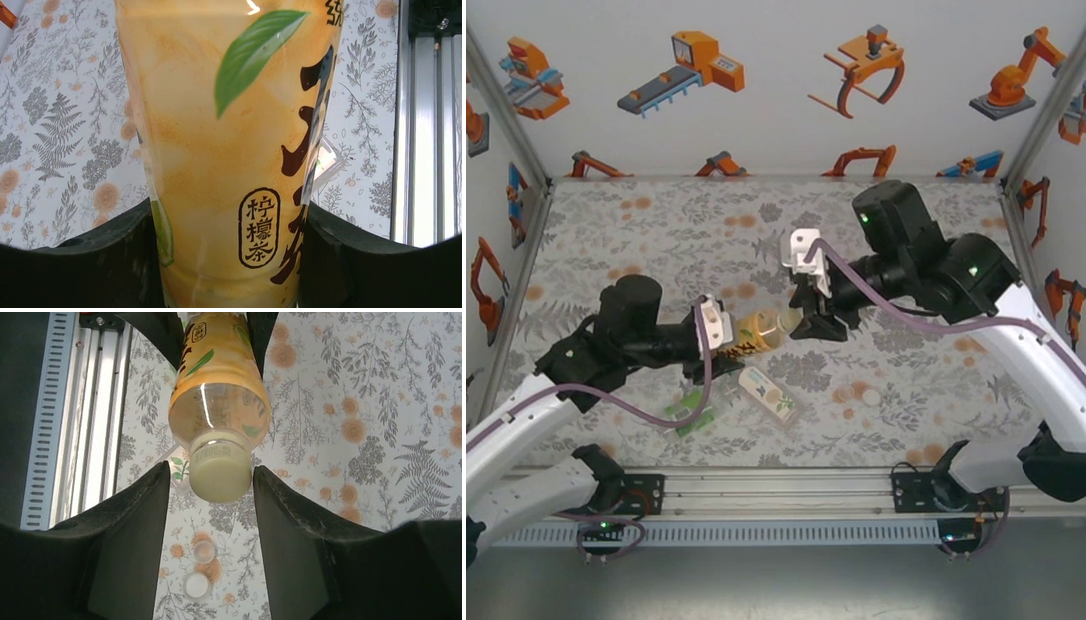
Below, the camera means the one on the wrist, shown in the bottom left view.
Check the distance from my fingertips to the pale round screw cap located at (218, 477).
0.7 cm
